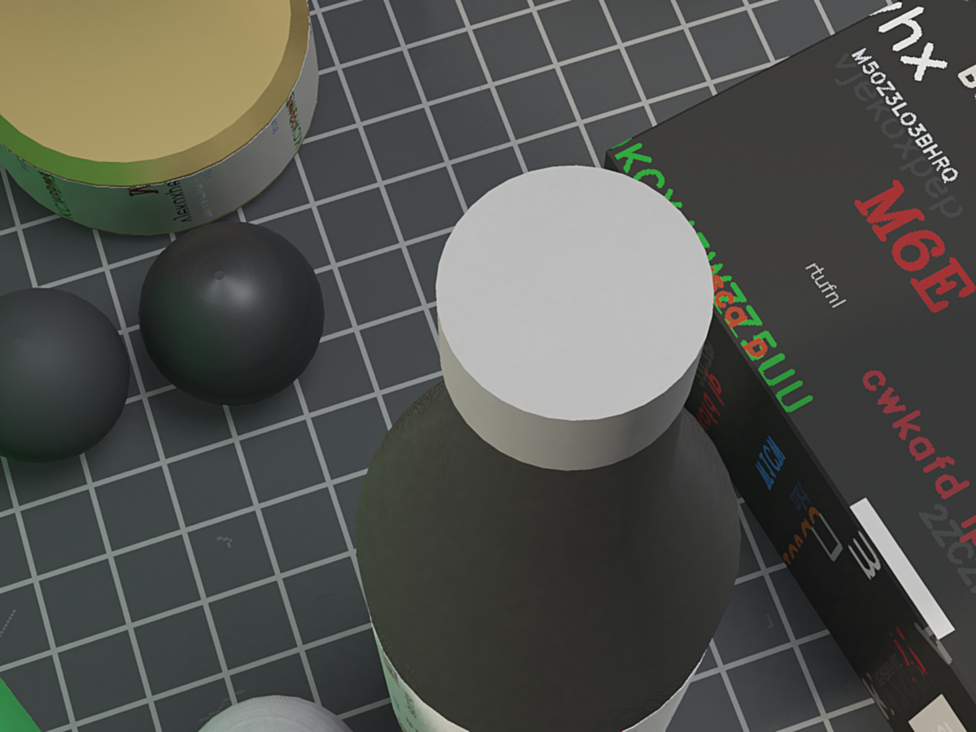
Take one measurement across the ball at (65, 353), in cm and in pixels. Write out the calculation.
Actual size ~ 3.8 cm
Opposite edges: (65, 291), (65, 459)
Size in the image = 459 - 291 = 168 px
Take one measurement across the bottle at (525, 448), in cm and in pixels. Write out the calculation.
Actual size ~ 5.2 cm
Opposite edges: (377, 448), (716, 448)
Size in the image = 716 - 377 = 339 px
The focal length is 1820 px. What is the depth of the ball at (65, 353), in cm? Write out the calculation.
Depth = focal length * actual size / size in the image = 1820 * 3.8 / 168 = 41.2 cm
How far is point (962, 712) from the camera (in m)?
0.360
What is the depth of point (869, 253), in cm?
38.5
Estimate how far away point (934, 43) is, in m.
0.403
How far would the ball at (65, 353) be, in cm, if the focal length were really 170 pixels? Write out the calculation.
Depth = focal length * actual size / size in the image = 170 * 3.8 / 168 = 3.8 cm
